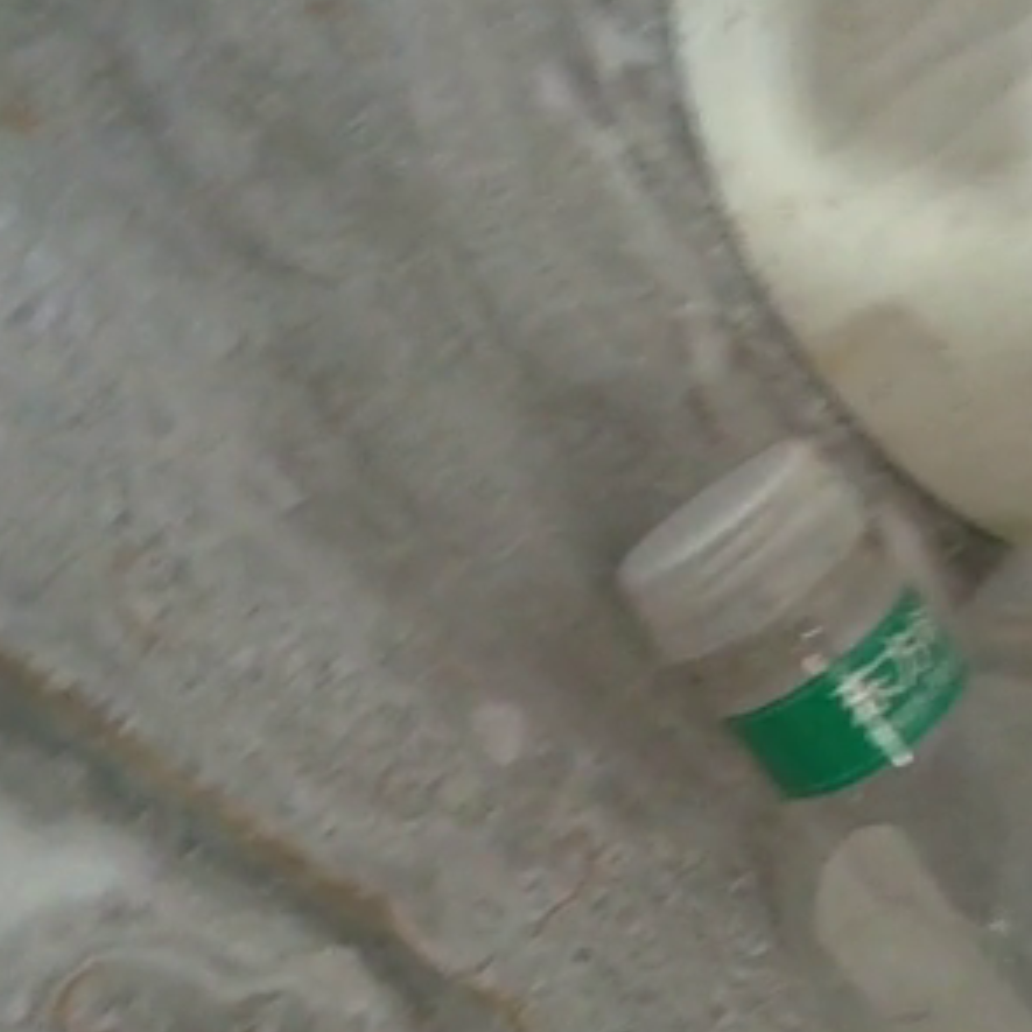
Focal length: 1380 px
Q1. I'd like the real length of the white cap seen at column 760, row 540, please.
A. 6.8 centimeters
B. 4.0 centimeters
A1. B

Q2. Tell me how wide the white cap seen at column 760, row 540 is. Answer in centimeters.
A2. 2.4 centimeters

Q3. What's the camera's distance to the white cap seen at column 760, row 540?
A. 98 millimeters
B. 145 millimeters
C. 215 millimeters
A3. C

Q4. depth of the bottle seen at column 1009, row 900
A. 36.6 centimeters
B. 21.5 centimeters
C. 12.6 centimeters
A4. B

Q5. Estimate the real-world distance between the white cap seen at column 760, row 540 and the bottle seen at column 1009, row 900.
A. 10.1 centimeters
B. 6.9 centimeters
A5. B

